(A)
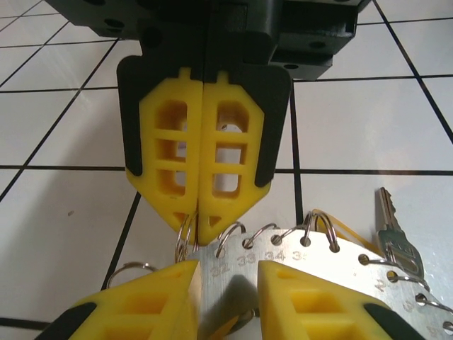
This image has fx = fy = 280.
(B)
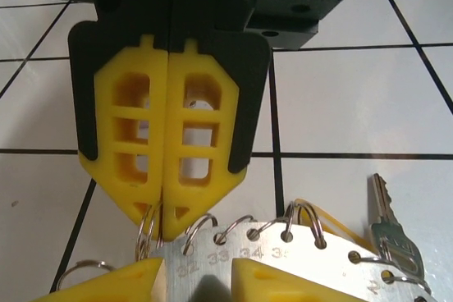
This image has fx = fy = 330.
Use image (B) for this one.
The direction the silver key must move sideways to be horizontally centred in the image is left.
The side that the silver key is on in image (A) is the right.
